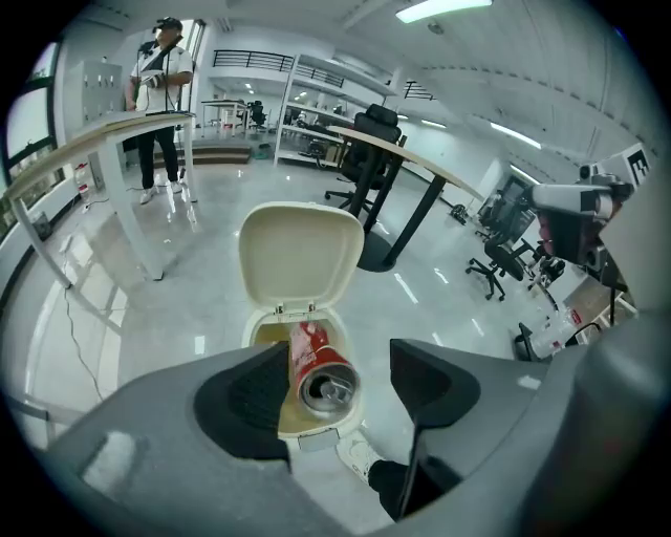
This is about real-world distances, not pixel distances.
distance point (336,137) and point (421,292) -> Point (421,292) lies at a distance from point (336,137) of about 2.81 meters.
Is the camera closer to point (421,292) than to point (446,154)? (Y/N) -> Y.
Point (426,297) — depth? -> Point (426,297) appears at a camera distance of 1.07 meters.
